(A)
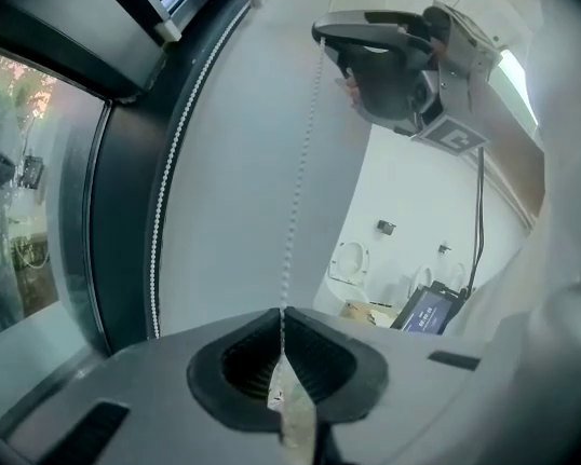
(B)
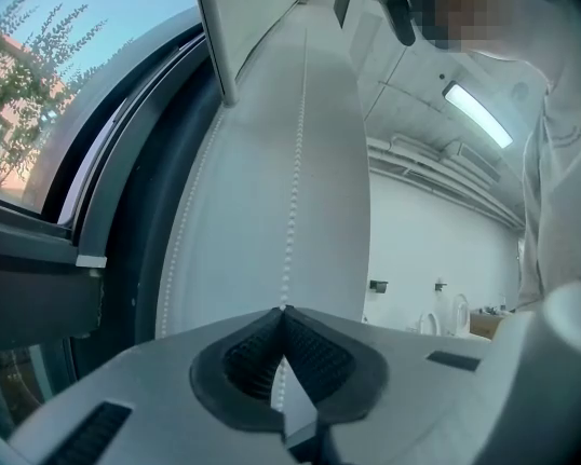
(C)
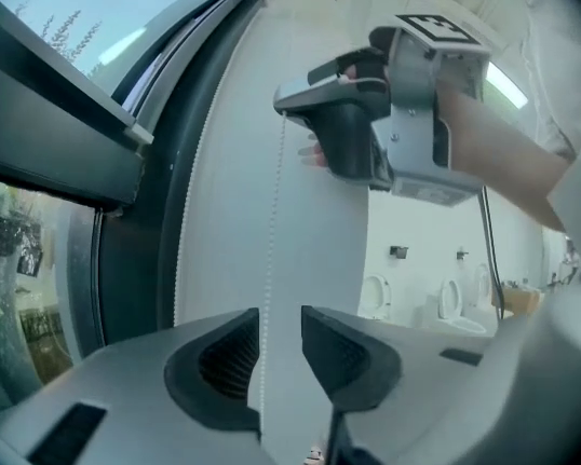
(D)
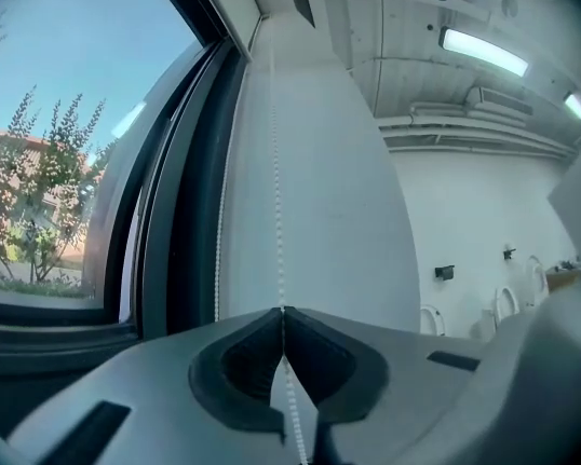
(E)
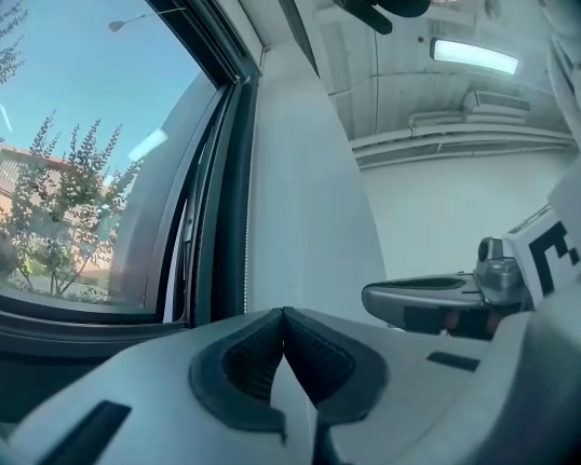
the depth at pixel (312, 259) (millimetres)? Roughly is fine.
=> 252
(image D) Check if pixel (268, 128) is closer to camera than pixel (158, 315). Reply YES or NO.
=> NO
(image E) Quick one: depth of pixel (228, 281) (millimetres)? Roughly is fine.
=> 251
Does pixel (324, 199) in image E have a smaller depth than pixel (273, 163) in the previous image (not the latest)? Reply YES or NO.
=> NO
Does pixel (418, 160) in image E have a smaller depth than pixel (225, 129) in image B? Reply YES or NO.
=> NO
